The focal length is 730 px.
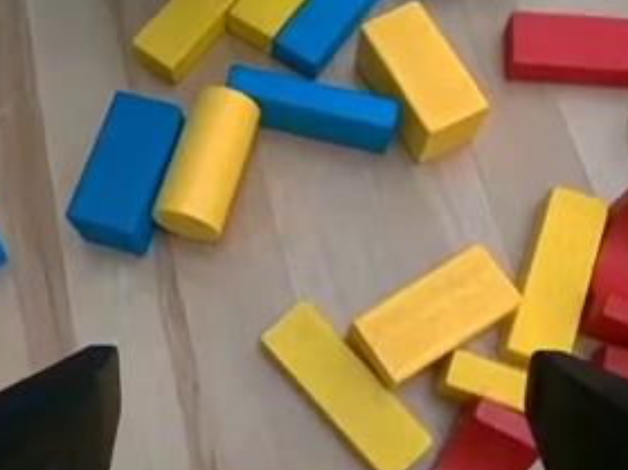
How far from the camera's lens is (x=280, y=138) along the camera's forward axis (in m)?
0.34

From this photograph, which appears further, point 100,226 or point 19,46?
point 19,46

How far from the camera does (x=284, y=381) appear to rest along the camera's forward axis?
299 mm

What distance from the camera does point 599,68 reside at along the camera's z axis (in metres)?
0.34

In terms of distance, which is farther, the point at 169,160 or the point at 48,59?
the point at 48,59

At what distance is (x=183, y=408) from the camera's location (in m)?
0.29

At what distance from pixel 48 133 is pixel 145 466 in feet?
0.52

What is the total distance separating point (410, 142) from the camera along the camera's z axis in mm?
330

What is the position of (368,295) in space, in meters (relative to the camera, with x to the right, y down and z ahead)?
(0.022, 0.026, 0.313)

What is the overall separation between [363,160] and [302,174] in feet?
0.09

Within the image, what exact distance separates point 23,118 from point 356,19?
16.4 centimetres

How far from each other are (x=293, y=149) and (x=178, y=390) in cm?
11.9

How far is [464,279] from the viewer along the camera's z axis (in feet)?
0.94

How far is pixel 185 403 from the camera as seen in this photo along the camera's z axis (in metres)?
0.29

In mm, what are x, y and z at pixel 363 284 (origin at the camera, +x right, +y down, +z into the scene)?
(20, 21, 315)

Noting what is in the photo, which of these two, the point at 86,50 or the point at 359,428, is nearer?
the point at 359,428

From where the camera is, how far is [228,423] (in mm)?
293

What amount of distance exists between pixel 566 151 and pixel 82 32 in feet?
0.78

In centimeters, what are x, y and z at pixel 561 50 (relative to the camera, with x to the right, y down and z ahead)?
(11.2, -8.4, 34.3)

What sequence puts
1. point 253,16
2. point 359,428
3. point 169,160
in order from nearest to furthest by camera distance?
point 359,428 → point 169,160 → point 253,16

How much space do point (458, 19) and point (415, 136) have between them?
79 millimetres

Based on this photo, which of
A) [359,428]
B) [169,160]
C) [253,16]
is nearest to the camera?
[359,428]

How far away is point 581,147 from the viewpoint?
0.34m
